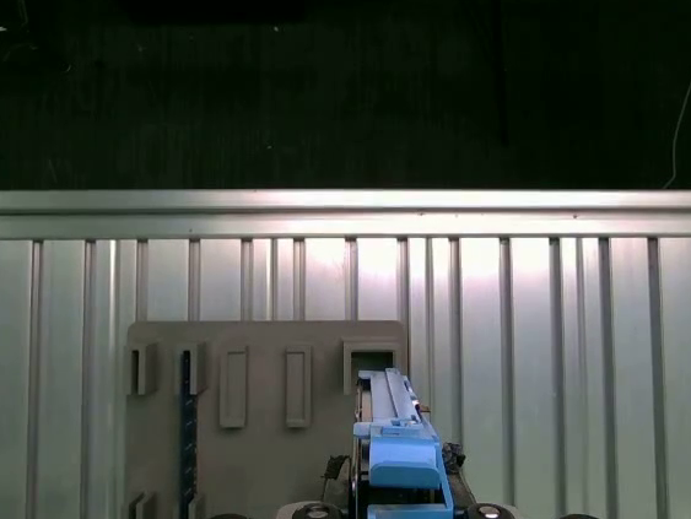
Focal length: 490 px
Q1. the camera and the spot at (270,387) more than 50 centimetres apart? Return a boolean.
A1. false

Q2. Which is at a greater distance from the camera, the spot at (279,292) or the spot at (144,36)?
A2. the spot at (144,36)

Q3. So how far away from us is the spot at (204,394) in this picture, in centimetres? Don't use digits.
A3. thirty-five centimetres

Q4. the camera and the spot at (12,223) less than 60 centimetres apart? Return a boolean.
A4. true

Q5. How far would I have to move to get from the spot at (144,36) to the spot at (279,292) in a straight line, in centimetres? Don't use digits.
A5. one hundred ten centimetres

